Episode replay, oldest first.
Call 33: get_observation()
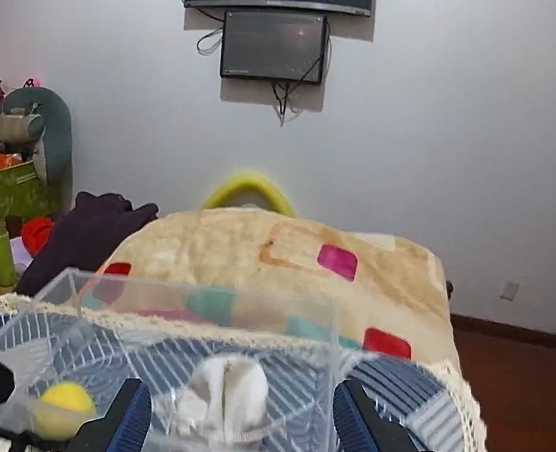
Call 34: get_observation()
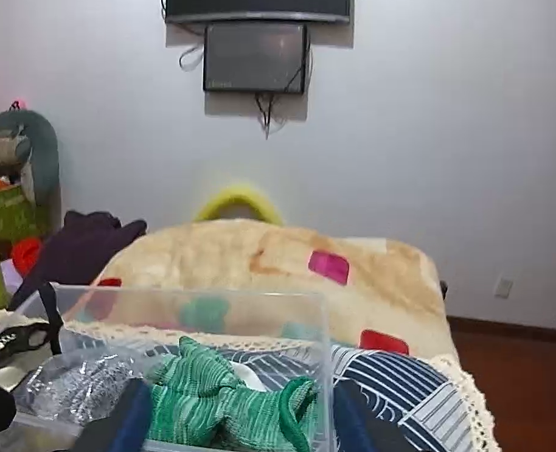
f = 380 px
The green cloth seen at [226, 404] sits 0.6 ft from the camera.
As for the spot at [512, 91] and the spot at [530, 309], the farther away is the spot at [530, 309].
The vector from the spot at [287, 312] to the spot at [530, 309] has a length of 5.9 ft.
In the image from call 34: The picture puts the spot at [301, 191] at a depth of 5.0 ft.
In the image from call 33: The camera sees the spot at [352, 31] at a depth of 4.3 ft.
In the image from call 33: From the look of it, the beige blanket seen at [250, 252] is 2.4 ft from the camera.
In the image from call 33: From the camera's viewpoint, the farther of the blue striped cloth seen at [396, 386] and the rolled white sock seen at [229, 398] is the blue striped cloth.
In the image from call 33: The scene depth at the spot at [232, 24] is 4.3 ft.
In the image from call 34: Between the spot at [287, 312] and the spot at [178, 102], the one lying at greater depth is the spot at [178, 102].
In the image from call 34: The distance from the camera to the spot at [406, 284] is 2.4 ft.
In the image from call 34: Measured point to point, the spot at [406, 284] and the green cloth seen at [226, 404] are 2.1 ft apart.
